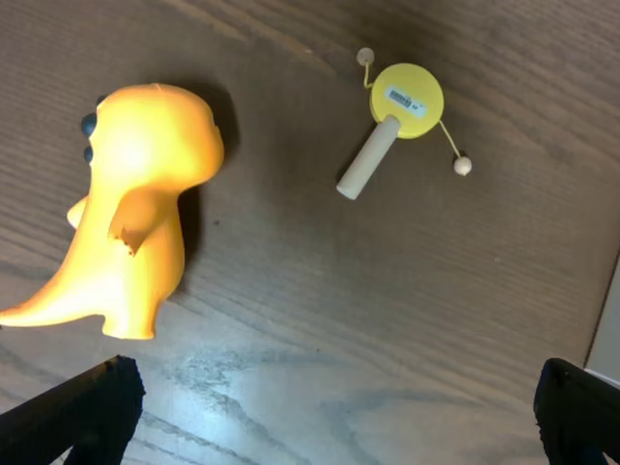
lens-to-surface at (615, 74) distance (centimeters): 29
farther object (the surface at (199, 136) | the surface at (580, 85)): surface at (580, 85)
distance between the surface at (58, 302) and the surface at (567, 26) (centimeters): 37
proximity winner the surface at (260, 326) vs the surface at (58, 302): surface at (58, 302)
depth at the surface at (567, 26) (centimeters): 29
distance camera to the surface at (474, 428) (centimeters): 28
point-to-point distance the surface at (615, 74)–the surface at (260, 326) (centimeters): 31
